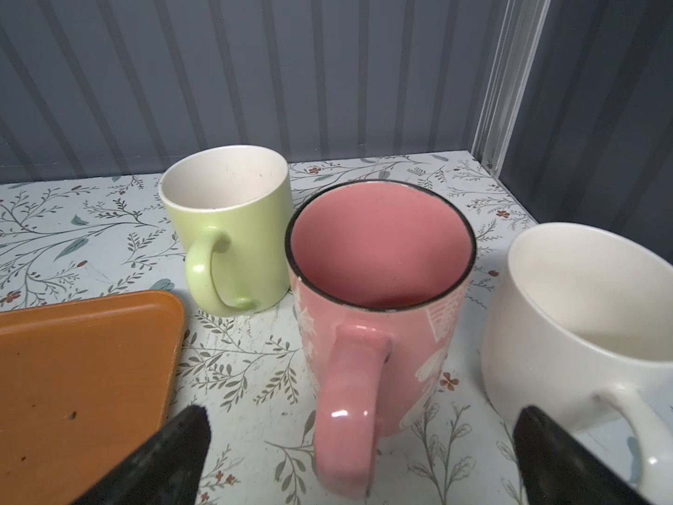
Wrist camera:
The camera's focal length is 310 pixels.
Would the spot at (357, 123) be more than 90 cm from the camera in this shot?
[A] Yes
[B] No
[B] No
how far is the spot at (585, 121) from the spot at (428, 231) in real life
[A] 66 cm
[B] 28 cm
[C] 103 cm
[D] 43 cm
[B] 28 cm
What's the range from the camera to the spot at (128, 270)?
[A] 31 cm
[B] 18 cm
[A] 31 cm
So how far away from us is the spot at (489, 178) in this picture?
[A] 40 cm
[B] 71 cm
[A] 40 cm
